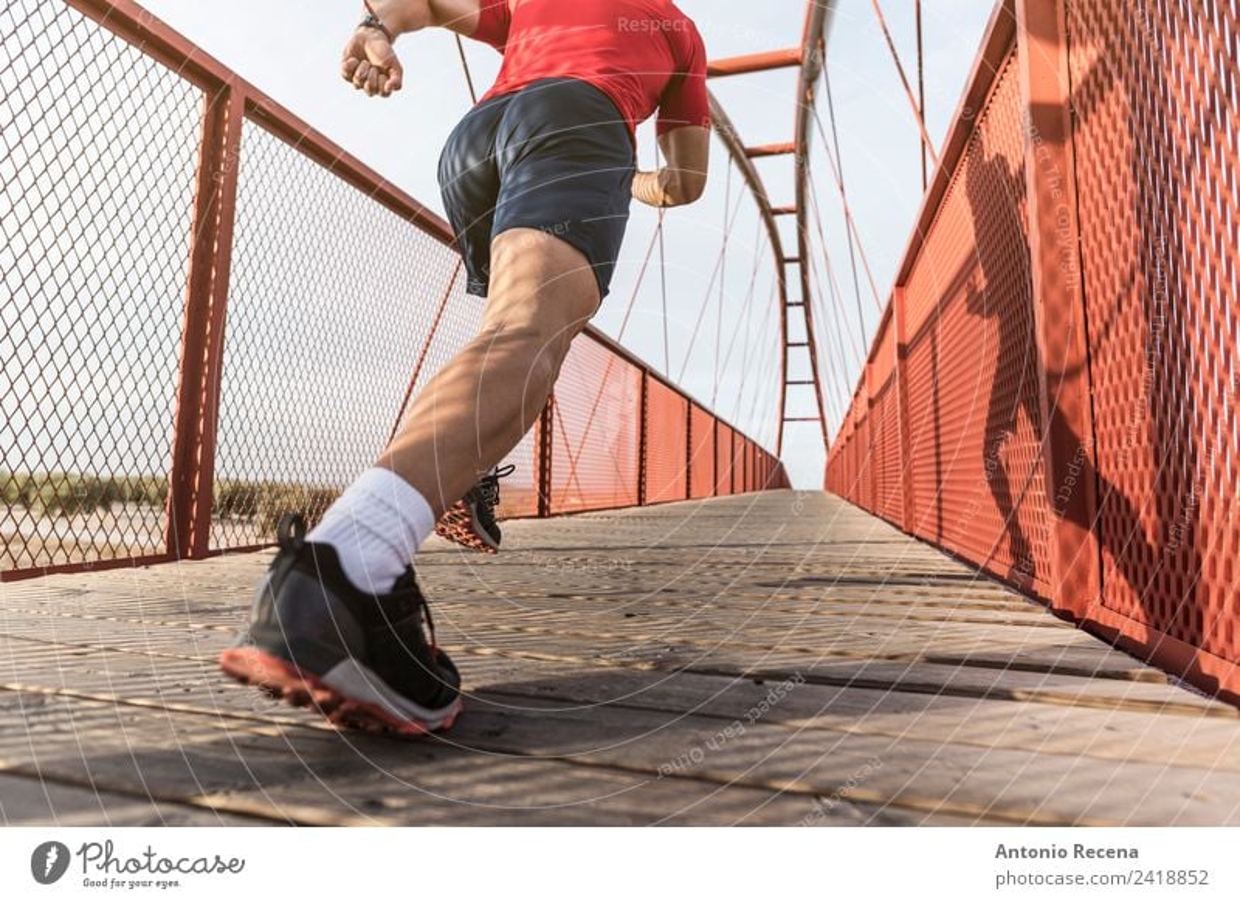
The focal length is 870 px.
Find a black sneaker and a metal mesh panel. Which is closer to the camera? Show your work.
Black sneaker: pixel (344, 645), depth ≈ 70.1 cm
Metal mesh panel: pixel (980, 358), depth ≈ 209.7 cm
Depths: 70.1 < 209.7
Closer: black sneaker
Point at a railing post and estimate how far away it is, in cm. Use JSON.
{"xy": [206, 326], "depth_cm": 206.2}
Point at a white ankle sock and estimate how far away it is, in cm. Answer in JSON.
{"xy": [375, 528], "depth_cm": 74.9}
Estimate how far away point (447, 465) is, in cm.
81.2
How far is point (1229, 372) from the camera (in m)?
0.885
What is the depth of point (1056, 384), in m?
1.333
